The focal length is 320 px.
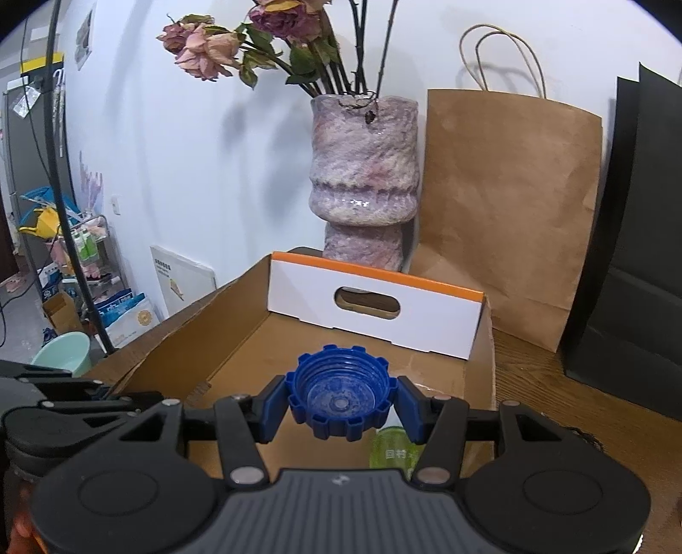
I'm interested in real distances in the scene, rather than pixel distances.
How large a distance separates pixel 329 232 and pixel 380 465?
295mm

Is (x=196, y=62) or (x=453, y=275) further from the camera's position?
(x=453, y=275)

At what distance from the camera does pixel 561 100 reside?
0.794 feet

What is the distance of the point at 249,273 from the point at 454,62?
357 mm

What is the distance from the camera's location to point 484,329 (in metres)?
0.248

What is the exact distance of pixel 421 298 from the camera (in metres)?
0.292

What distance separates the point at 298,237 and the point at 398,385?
0.498 meters

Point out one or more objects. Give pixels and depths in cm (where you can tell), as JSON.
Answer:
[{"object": "blue ribbed cap", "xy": [341, 396], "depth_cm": 12.8}, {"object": "black bag", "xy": [640, 256]}, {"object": "mottled purple vase", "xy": [362, 171], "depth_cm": 31.0}, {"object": "green bottle", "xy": [392, 450], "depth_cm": 18.3}, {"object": "box", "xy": [256, 354], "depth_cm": 30.5}, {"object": "brown paper bag", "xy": [512, 205], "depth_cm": 28.7}]

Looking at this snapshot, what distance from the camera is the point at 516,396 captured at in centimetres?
25.9

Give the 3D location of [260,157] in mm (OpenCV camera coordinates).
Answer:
(-158, -285, 543)

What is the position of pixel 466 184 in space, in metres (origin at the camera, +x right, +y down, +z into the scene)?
(0.137, -0.137, 0.314)

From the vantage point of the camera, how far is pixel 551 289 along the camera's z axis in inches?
11.33

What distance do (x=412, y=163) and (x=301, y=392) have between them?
0.981 ft

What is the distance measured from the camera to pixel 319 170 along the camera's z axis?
0.335 m

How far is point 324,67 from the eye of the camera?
26.5 centimetres

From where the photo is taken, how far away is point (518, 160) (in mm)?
266

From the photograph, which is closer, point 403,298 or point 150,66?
point 403,298

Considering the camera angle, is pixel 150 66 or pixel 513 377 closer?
pixel 513 377
